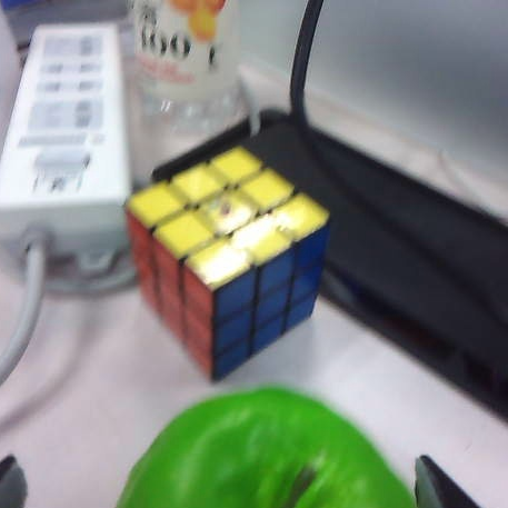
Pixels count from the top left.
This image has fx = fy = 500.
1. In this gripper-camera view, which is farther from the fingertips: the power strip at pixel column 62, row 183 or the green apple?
the power strip
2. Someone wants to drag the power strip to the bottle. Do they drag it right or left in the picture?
right
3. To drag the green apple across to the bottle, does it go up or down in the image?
up
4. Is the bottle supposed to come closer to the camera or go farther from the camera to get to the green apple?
closer
